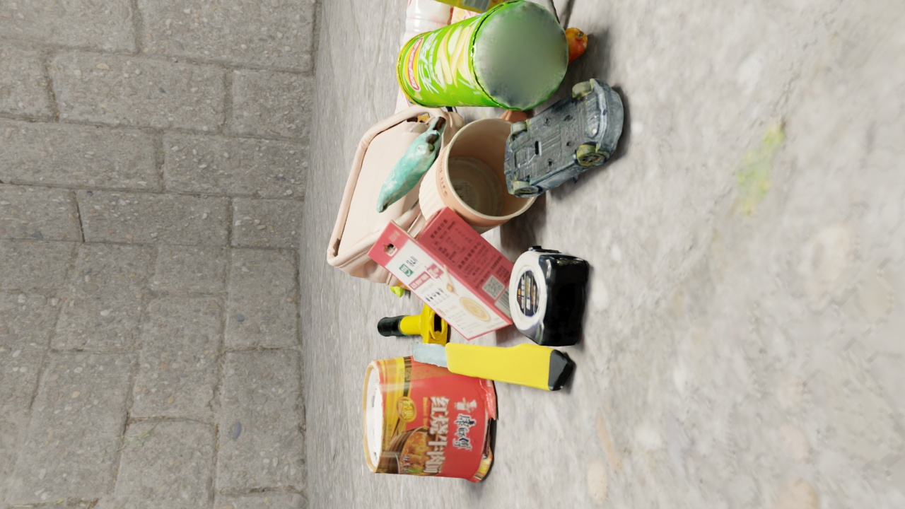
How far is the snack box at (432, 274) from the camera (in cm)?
56.2
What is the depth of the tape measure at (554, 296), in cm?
47.5
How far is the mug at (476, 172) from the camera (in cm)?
56.5
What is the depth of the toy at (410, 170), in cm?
63.0
